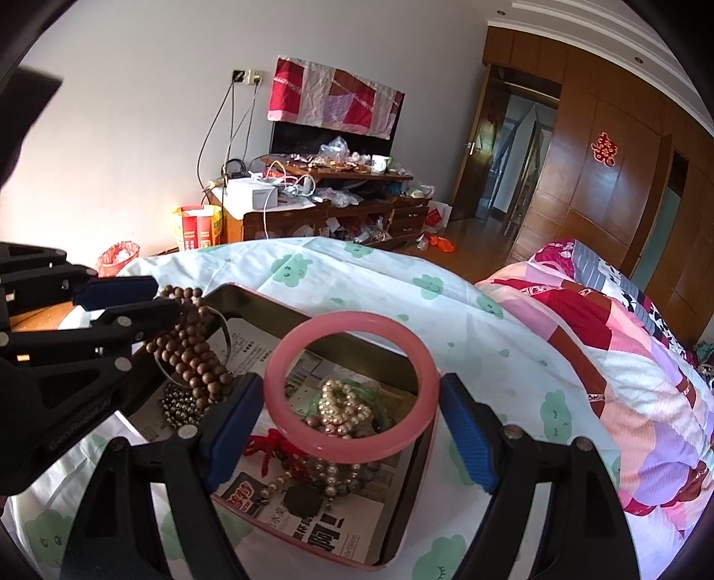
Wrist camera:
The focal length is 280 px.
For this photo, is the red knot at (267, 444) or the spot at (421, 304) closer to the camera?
the red knot at (267, 444)

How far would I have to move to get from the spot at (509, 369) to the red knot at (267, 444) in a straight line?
roughly 256 mm

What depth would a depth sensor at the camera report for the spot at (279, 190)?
roughly 1124 mm

